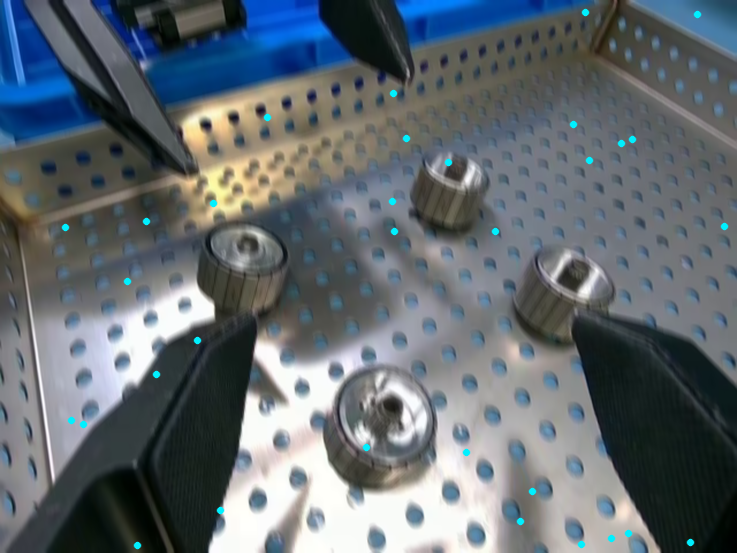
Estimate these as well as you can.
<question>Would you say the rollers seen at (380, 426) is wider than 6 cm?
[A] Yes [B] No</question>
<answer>B</answer>
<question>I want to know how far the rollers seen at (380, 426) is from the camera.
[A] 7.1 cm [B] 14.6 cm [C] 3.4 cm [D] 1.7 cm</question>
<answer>B</answer>
